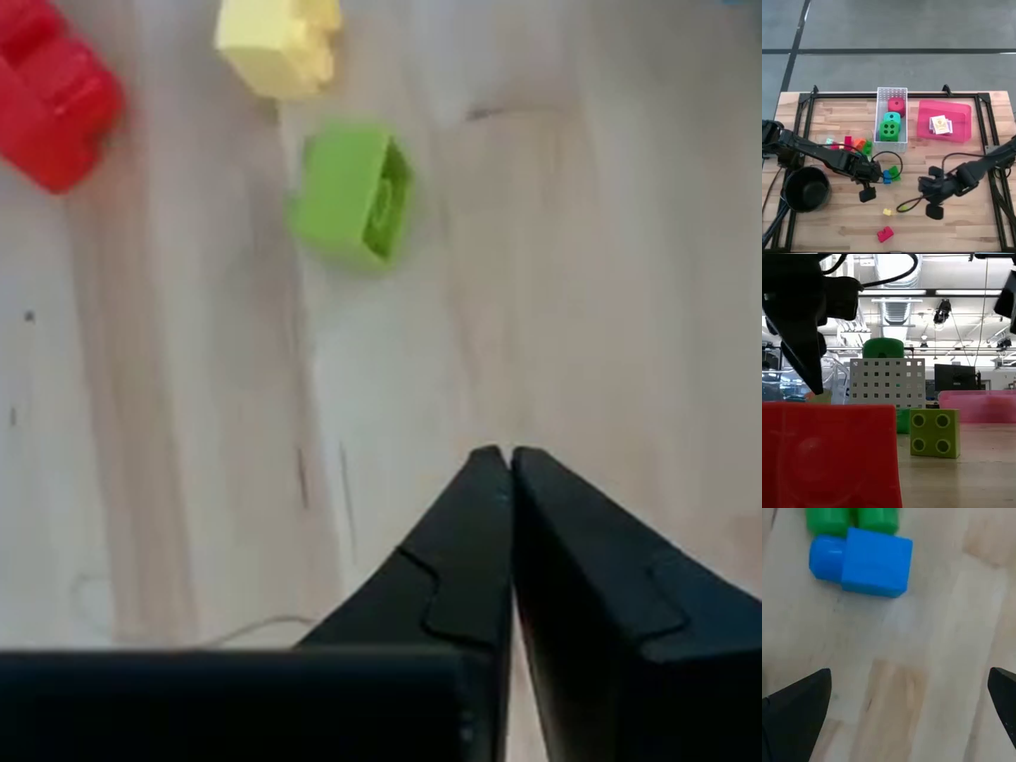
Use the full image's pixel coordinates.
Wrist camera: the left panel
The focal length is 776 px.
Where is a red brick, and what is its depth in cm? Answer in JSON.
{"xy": [6, 74], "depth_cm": 21.7}
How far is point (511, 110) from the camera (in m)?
0.223
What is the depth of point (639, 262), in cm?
21.2
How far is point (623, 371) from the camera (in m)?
0.210
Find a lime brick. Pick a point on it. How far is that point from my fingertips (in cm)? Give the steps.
Where the fingertips would meet: at (526, 492), depth ≈ 10.9 cm
Lime brick: at (352, 191), depth ≈ 19.5 cm
Ahead = object depth − fingertip depth = 19.5 − 10.9 = 8.6 cm
Right of the fingertips ≈ -3.5 cm
Down from the fingertips ≈ -6.1 cm
Distance = √(ahead² + right² + down²) = √(8.6² + (-3.5)² + (-6.1)²) = 11.1 cm
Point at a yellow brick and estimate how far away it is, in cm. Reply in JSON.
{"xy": [279, 13], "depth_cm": 20.5}
